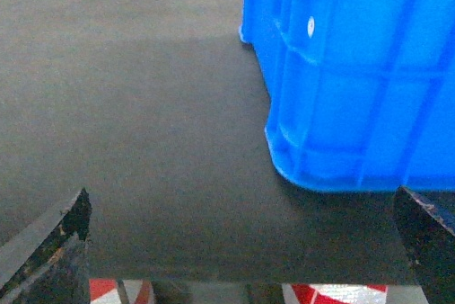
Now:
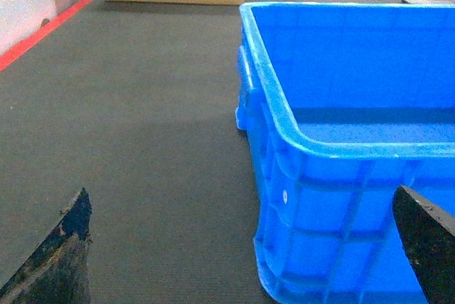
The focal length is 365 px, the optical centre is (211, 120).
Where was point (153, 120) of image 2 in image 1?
[146, 38]
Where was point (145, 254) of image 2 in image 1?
[131, 144]
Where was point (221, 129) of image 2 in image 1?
[223, 45]
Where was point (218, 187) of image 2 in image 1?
[220, 89]
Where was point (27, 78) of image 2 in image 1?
[7, 8]
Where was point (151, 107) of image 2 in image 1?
[144, 29]
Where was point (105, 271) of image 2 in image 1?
[80, 159]
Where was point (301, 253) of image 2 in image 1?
[331, 106]
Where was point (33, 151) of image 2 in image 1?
[6, 61]
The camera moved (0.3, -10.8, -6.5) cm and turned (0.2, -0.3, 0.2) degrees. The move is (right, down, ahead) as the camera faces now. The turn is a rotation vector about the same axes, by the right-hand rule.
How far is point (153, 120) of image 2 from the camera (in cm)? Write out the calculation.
Match in image 1: (146, 38)
Lens distortion: small
With the camera's turn undone = (146, 38) rotated by (-0.2, 0.3, -0.2) degrees = (148, 40)
Shift in y = 40 - 120 = -80 px
Pixels from centre = 40 - 120 = -80 px
Depth = (focal length * move down - pixels from centre * move ahead) / shift = (365 * (-10.8) - (-80) * (-6.5)) / (-80) = (-3942 - 520) / (-80) = -4462 / (-80) = 55.8 cm
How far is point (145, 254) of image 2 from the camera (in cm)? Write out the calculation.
Match in image 1: (131, 144)
Lens distortion: small
With the camera's turn undone = (131, 144) rotated by (-0.2, 0.3, -0.2) degrees = (133, 146)
Shift in y = 146 - 254 = -108 px
Pixels from centre = 146 - 120 = 26 px
Depth = (focal length * move down - pixels from centre * move ahead) / shift = (365 * (-10.8) - 26 * (-6.5)) / (-108) = (-3942 - (-169)) / (-108) = -3773 / (-108) = 34.9 cm
